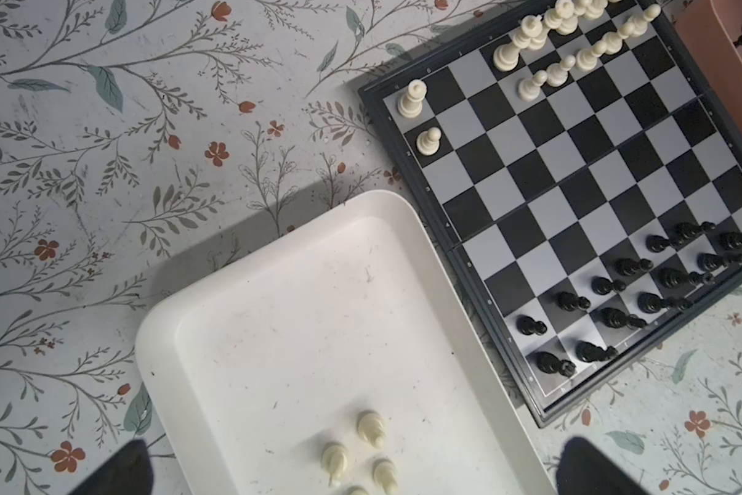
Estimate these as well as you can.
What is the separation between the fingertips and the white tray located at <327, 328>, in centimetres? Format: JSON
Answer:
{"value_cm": 19.5}
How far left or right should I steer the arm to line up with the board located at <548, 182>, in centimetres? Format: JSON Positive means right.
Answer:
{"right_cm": 14.3}
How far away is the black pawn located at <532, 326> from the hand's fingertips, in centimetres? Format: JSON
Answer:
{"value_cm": 21.4}
